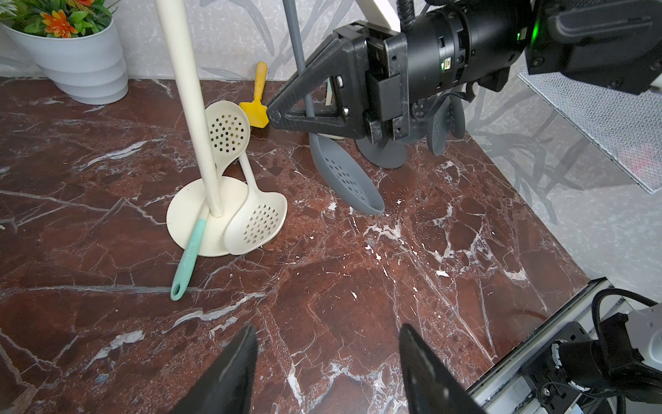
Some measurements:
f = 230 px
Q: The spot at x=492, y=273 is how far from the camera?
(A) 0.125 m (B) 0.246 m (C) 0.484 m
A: (C)
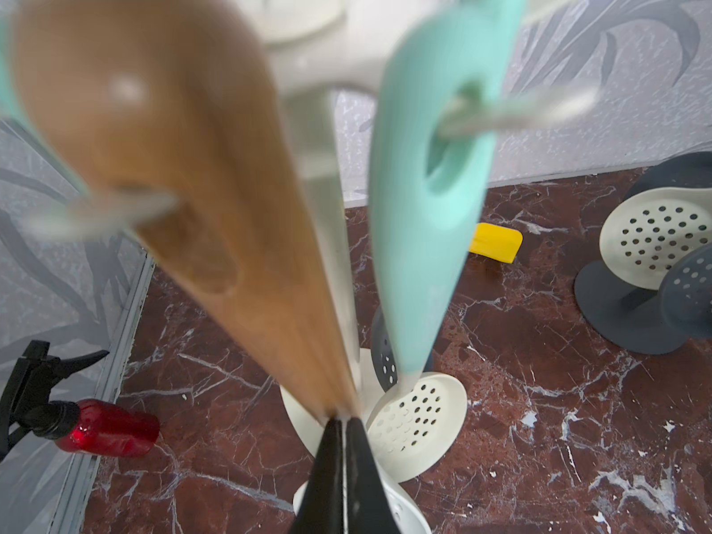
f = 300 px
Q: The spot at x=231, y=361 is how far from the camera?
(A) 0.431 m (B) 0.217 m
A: (A)
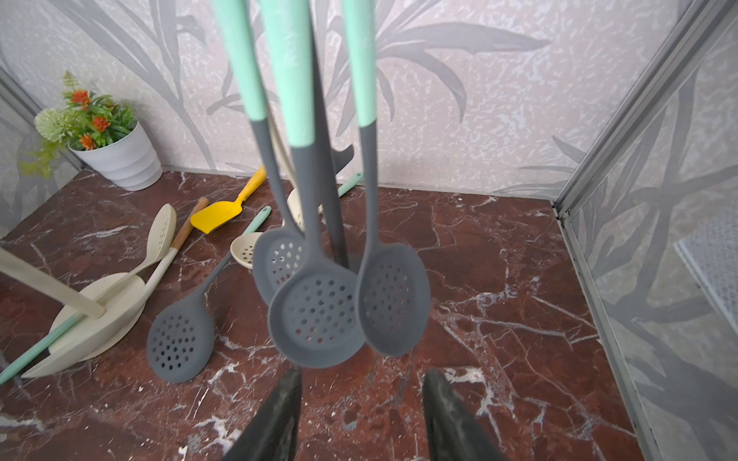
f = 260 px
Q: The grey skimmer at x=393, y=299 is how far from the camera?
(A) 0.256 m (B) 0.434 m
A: (A)
